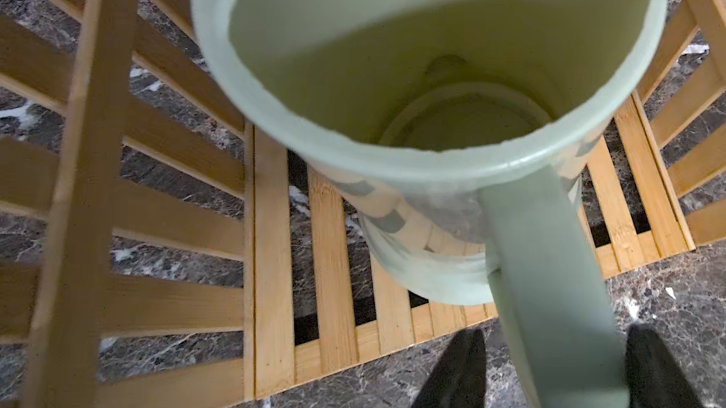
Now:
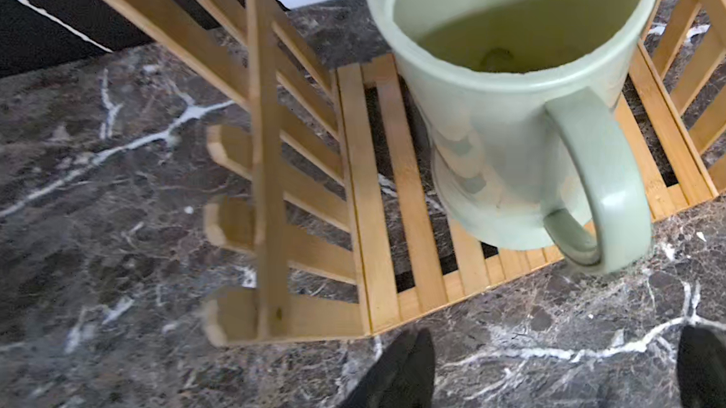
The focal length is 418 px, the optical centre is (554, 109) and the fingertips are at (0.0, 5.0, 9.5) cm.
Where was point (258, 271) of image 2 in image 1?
[27, 373]
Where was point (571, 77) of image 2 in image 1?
[517, 163]
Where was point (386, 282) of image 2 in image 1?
[282, 330]
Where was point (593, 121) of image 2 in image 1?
[542, 227]
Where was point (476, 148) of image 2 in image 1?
[381, 190]
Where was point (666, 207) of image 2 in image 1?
[635, 258]
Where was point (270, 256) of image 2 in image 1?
[55, 346]
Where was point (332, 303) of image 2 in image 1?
[191, 370]
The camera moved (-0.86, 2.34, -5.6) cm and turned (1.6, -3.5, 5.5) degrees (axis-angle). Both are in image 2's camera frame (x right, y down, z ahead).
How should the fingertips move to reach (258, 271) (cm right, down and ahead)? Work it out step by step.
In image 1: (27, 373)
Lens distortion: small
Corrected for the turn = (27, 373) rotated by (-1.6, 3.5, -5.5) degrees = (105, 417)
Shift in x = 105 - 258 = -153 px
Pixels from centre = 105 - 554 = -449 px
Depth = (focal length · move right - pixels from centre · move ahead) / shift = (418 · (-0.86) - (-449) · (-5.6)) / (-153) = (-359.48 - 2514.4) / (-153) = -2873.88 / (-153) = 18.8 cm
Right of the camera ≈ -13.3 cm
Down from the camera ≈ 6.9 cm
From the fingertips = (right, down, depth) - fingertips = (-13.3, 6.9, 18.8) - (0.0, 5.0, 9.5) = (-13.3, 1.9, 9.3) cm
Between the fingers? no
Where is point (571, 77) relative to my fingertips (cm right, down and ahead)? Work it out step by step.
In image 1: (517, 163)
Lens distortion: small
Corrected for the turn = (517, 163) rotated by (-1.6, 3.5, -5.5) degrees = (548, 177)
Shift in y = 177 - 77 = 100 px
Pixels from centre = 177 - 109 = 68 px
Depth = (focal length · move down - pixels from centre · move ahead) / shift = (418 · 2.34 - 68 · (-5.6)) / 100 = (978.12 - (-380.8)) / 100 = 1358.92 / 100 = 13.6 cm
Right of the camera = (x - centre x) · depth / focal length = (571 - 554) · 13.6 / 418 = 0.6 cm
Down from the camera = (y - centre y) · depth / focal length = (77 - 109) · 13.6 / 418 = -1.0 cm
From the fingertips = (right, down, depth) - fingertips = (0.6, -1.0, 13.6) - (0.0, 5.0, 9.5) = (0.6, -6.0, 4.1) cm
Between the fingers? no
